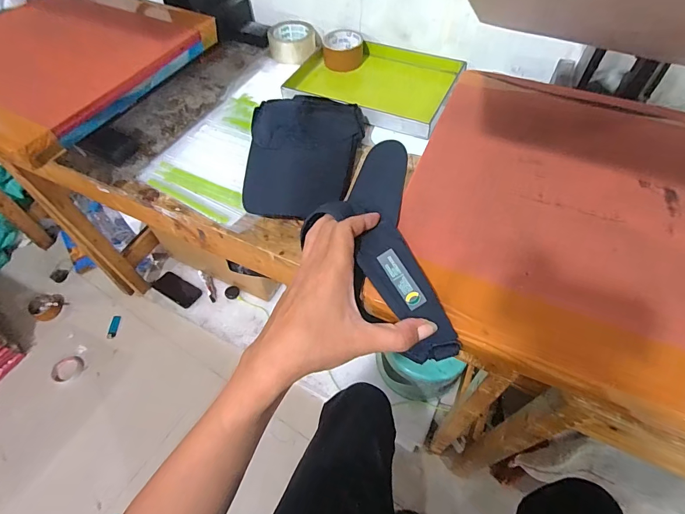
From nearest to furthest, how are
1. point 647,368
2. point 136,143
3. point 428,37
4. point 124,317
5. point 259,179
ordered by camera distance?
point 647,368 < point 259,179 < point 136,143 < point 428,37 < point 124,317

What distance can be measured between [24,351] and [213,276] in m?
0.624

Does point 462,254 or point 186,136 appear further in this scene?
point 186,136

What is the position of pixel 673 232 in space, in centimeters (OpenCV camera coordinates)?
(31.1, -2.3, 35.9)

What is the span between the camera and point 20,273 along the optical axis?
1.430 m

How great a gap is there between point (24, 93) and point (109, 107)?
24.4 centimetres

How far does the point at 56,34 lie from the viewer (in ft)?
2.159

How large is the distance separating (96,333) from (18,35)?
93.1 centimetres

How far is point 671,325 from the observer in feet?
1.021

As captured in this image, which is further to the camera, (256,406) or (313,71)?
(313,71)

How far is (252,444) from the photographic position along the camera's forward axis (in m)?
0.346

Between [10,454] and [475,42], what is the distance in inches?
61.81

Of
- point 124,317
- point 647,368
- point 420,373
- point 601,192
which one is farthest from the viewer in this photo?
point 124,317

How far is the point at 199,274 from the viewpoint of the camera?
51.60 inches

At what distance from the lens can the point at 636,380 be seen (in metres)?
0.293

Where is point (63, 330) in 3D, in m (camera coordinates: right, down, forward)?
(-0.929, 0.246, 1.272)

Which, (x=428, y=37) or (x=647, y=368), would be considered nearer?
(x=647, y=368)

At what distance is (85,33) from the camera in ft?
2.259

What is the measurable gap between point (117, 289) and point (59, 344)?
0.775 feet

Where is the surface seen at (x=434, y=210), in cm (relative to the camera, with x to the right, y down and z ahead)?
(9.2, -4.7, 38.0)

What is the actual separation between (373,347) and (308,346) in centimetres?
5.3

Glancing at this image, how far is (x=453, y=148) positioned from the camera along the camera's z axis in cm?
41.8

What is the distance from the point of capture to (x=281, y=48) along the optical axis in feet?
2.690
